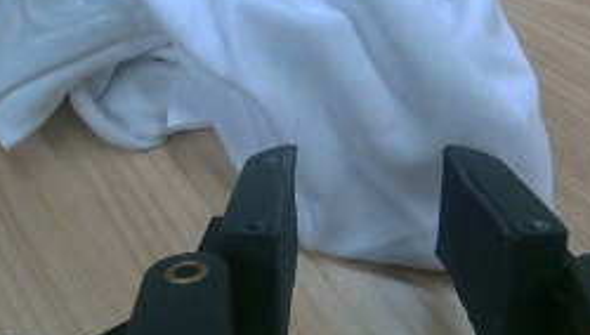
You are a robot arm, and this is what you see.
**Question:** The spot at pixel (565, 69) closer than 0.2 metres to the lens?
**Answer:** Yep

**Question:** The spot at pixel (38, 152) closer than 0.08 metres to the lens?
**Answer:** Nope

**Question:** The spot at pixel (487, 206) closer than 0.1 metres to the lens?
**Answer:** Yep

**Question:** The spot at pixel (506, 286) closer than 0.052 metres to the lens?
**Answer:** Nope

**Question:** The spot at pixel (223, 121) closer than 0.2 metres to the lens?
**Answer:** Yep

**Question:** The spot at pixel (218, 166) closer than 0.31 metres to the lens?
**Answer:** Yep

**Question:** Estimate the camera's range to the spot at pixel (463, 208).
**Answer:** Close to 0.080 metres.

